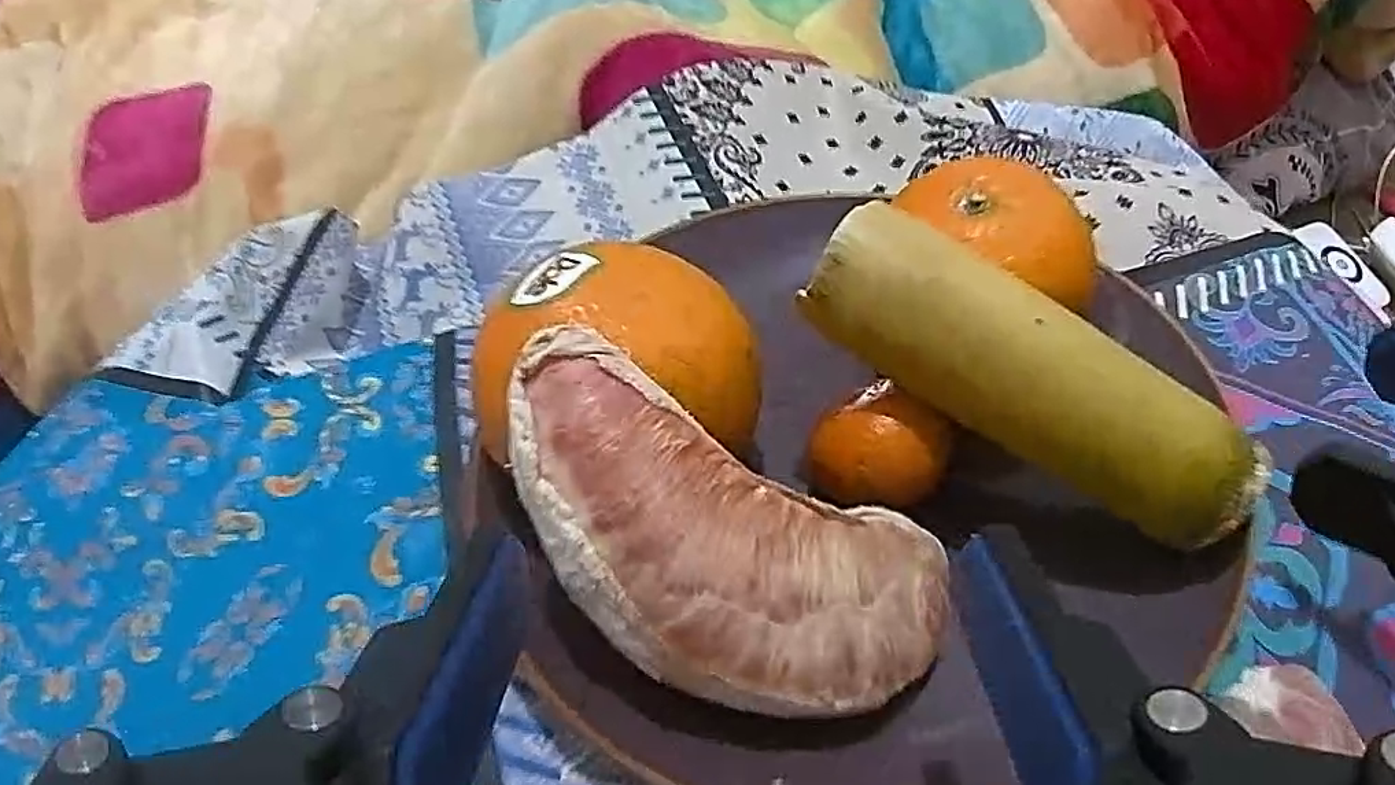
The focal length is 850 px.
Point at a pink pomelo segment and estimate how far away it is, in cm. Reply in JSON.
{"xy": [733, 570], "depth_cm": 14.7}
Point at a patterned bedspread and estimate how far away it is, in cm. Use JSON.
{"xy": [170, 542], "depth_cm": 19.2}
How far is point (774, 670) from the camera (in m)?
0.144
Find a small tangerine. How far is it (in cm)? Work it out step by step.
Location: (879, 442)
Edge pixels: (817, 421), (940, 482)
Apparent size = √((940 − 817)² + (482 − 421)²) = 137 px
Actual size ≈ 3.1 cm
Depth = focal length × actual size / apparent size = 850 × 3.1 / 137 = 19.2 cm
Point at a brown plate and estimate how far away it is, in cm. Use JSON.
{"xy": [884, 782], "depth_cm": 14.5}
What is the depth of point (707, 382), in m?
0.175
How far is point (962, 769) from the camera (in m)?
0.146
